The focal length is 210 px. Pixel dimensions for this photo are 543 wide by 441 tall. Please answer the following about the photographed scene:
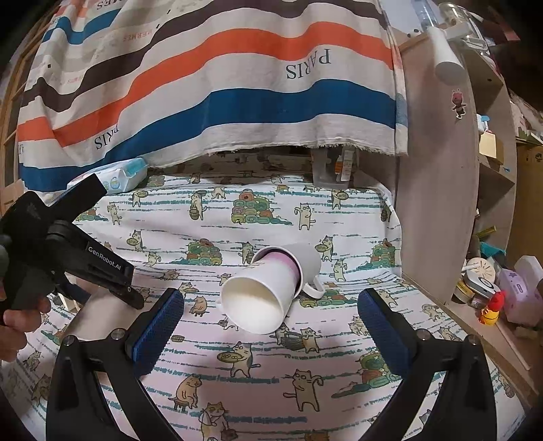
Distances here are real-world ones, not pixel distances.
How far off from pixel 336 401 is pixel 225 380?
10.7 centimetres

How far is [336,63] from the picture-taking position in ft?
0.838

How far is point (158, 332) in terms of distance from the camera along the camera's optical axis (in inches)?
2.99

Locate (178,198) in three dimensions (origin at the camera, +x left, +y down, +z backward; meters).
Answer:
(0.174, -0.056, -0.359)

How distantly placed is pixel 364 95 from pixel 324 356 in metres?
0.392

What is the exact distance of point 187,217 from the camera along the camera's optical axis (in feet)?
1.206

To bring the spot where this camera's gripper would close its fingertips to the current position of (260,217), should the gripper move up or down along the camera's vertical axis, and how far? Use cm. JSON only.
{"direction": "up", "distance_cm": 5.8}

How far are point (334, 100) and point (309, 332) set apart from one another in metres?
0.343

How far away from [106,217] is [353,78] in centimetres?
55.9

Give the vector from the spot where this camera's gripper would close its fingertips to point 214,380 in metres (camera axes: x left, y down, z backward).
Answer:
(0.056, 0.109, -0.028)

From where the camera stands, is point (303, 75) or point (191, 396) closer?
point (191, 396)

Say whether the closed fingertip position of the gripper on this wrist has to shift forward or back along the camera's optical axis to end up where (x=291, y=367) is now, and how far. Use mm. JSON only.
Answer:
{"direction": "forward", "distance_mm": 51}

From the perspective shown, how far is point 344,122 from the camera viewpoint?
288mm

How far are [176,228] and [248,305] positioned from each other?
0.219 metres

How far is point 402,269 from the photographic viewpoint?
0.370m

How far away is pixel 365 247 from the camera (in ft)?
1.381

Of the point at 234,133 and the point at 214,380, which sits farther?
the point at 234,133

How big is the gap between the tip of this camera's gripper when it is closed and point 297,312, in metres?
0.168

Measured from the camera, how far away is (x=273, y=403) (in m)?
0.136

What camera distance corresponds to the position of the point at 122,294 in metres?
0.162

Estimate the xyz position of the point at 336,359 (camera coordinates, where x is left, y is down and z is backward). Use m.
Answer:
(-0.071, 0.142, -0.188)

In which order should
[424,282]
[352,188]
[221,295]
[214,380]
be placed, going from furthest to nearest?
[352,188]
[424,282]
[221,295]
[214,380]

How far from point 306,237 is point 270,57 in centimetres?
36.5

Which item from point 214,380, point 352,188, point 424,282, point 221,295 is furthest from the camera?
point 352,188

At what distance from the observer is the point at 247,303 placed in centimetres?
25.2

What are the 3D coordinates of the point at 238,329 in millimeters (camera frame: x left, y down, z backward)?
(41, 125, -235)
